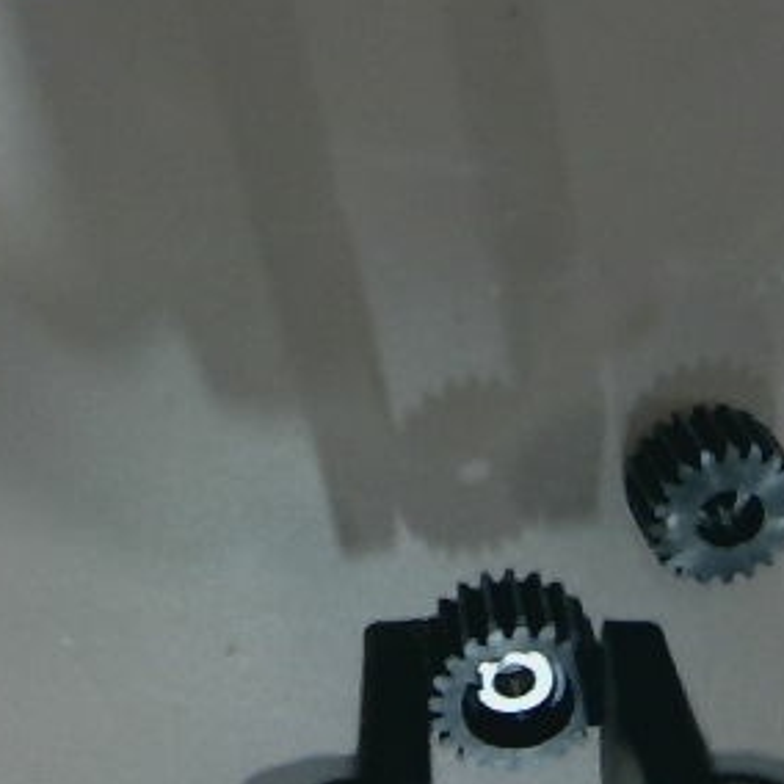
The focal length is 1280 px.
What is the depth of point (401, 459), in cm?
16.7
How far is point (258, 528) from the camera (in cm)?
16.8
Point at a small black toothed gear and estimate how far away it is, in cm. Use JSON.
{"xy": [716, 492], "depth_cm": 16.5}
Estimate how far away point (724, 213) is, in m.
0.160
